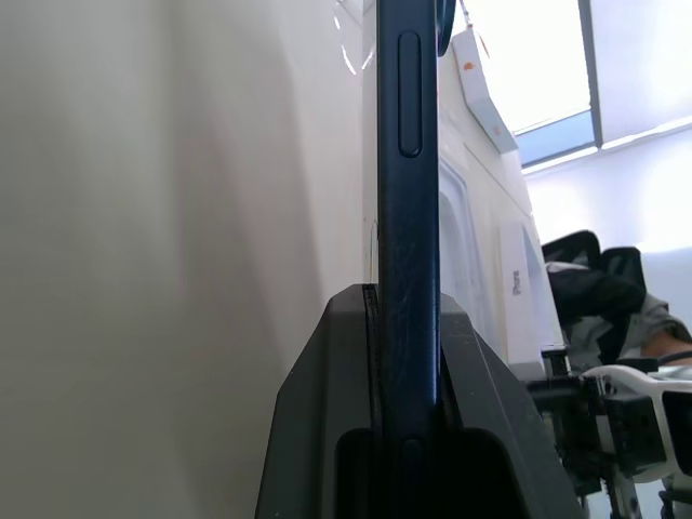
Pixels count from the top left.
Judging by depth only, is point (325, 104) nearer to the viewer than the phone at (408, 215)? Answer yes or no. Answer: no
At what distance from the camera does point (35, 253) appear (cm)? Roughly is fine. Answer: Estimated at 8 cm.
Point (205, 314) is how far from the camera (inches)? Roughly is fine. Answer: It's roughly 4 in from the lens.
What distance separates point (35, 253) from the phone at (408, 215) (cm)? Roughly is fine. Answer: My estimate is 7 cm.
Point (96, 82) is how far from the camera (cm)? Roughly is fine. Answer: Depth: 10 cm.
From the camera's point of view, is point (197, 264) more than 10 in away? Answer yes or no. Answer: no
